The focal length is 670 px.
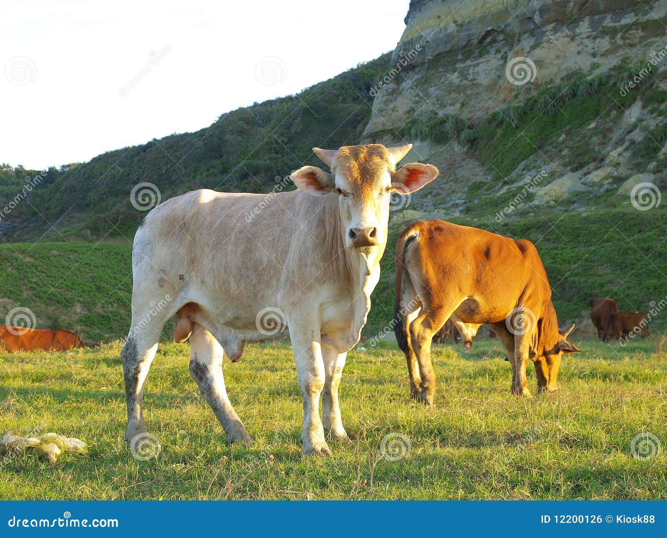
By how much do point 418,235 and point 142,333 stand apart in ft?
12.7

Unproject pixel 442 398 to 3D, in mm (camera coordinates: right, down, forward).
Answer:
(1348, 1601, 8242)

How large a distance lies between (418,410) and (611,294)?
1385 centimetres

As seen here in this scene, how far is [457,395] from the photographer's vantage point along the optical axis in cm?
841

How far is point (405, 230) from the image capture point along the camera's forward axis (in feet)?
29.3

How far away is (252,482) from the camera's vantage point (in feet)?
15.9

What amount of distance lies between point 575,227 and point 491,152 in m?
12.3

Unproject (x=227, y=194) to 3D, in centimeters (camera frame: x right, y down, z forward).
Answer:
(-114, -79, 716)

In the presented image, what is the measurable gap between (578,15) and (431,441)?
3418cm

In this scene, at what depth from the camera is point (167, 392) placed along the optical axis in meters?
8.84

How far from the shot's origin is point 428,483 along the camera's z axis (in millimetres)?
4785

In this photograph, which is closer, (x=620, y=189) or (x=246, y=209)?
(x=246, y=209)

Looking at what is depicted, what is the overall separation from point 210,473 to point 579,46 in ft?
112

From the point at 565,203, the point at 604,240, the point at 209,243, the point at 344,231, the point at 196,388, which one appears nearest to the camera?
the point at 344,231

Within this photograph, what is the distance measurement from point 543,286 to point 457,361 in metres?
2.38

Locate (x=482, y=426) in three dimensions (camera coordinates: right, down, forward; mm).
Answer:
(1414, 1485, 6305)

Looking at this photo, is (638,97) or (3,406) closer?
(3,406)

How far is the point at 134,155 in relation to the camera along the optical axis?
64125 mm

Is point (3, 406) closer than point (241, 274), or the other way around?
point (241, 274)

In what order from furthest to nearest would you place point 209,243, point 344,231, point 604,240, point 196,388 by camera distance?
point 604,240 → point 196,388 → point 209,243 → point 344,231

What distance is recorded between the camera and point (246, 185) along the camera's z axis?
50062 millimetres

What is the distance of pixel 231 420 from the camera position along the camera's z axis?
21.0 ft

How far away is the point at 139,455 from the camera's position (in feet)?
19.0
